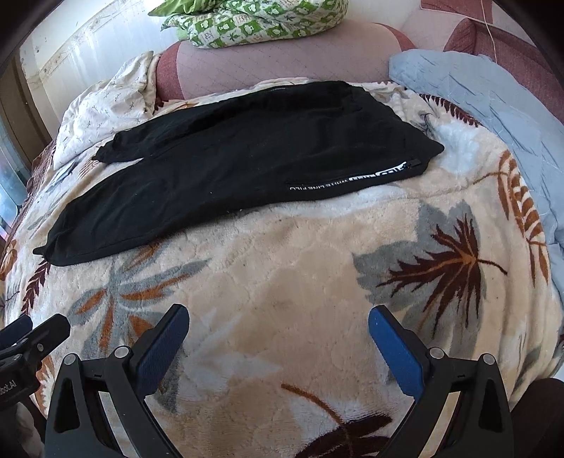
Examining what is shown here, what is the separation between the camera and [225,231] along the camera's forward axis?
16.1cm

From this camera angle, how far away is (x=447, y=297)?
0.363 ft

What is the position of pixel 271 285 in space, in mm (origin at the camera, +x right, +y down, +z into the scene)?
(-4, 26, 132)

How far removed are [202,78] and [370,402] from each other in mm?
660

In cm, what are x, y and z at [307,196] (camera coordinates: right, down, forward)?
(2.3, -3.7, 16.9)

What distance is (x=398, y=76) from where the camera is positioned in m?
0.354

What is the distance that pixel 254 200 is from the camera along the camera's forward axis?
16.3 centimetres

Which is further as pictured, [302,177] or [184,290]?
[302,177]

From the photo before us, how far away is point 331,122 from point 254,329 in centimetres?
25.0

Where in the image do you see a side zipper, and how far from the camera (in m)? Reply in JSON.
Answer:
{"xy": [350, 179], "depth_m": 0.180}

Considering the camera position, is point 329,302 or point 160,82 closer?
point 329,302

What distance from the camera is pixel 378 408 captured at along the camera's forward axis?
8.2 centimetres

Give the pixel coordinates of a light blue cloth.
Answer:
[475,98]

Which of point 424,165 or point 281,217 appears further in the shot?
point 424,165

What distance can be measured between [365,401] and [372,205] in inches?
5.54

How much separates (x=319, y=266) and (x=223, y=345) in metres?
0.077

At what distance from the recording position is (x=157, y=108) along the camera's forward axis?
1.422ft

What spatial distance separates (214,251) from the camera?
15.2cm

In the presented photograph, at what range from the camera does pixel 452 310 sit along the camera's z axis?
0.343ft
